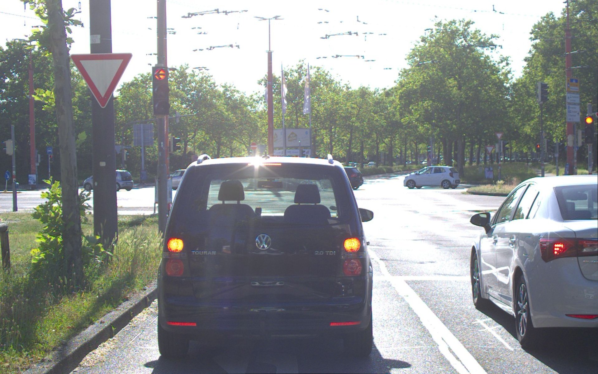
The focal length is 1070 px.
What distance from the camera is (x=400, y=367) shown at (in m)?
8.34

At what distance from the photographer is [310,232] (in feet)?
26.4

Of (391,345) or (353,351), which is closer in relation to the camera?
(353,351)

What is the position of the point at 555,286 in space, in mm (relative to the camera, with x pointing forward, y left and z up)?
(8411, -2037, -807)

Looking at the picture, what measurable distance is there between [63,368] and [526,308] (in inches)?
158

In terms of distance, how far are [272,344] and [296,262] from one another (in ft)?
2.42

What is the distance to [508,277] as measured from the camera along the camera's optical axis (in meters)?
10.1

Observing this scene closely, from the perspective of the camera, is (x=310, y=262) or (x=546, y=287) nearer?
(x=310, y=262)

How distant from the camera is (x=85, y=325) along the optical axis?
9.31 meters

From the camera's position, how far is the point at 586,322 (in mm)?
8140

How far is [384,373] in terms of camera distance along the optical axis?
811 centimetres

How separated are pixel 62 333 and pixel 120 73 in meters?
6.20

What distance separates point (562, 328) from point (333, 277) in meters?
1.90

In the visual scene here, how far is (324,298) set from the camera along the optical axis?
8004 mm

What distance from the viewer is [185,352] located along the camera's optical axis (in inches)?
329

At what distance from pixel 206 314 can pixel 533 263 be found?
2.82 m

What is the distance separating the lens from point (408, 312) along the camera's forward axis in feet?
37.6

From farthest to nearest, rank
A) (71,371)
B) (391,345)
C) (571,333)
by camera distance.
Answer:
(391,345) → (571,333) → (71,371)

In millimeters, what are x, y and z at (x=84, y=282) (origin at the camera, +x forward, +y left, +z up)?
(12126, 2413, -1125)

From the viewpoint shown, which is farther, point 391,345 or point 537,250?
point 391,345

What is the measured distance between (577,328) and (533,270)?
0.80 meters

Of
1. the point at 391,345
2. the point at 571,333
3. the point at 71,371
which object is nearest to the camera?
the point at 71,371

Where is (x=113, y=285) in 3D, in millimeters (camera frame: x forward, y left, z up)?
(12339, 2125, -1175)
